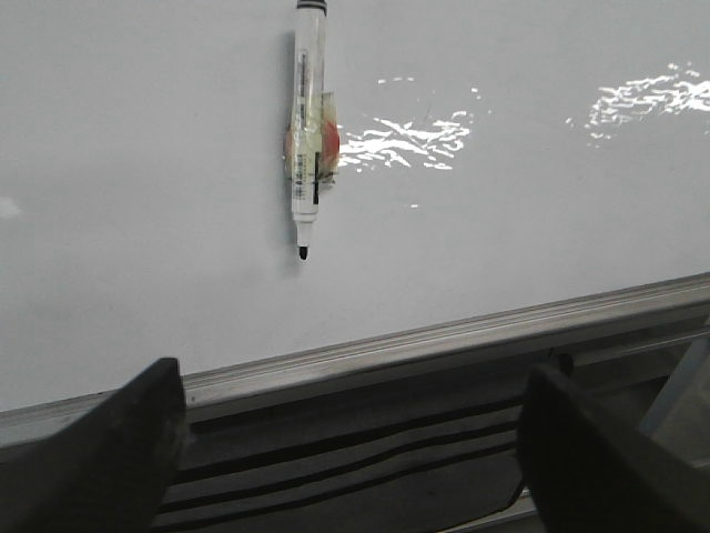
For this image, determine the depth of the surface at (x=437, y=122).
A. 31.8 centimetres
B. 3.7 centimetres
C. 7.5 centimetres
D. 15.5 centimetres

A

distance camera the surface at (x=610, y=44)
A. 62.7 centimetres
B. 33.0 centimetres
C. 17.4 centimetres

B

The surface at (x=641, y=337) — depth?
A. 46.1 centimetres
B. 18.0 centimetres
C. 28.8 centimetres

A

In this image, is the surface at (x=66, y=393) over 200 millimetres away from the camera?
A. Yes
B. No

A

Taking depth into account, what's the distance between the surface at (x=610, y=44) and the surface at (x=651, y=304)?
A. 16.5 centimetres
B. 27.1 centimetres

A

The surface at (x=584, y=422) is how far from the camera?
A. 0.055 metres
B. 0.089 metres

B

